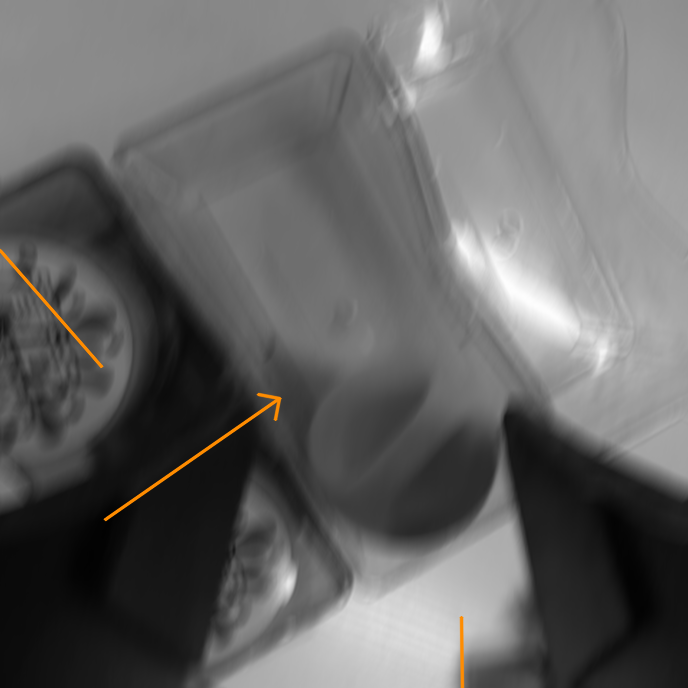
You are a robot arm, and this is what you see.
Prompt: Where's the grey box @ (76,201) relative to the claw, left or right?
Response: Left.

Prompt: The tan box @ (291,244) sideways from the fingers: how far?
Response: I'd say 0.036m left.

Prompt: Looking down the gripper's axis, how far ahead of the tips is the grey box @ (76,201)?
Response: Around 0.050m to go.

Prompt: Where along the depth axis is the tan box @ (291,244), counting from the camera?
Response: Around 0.228m.

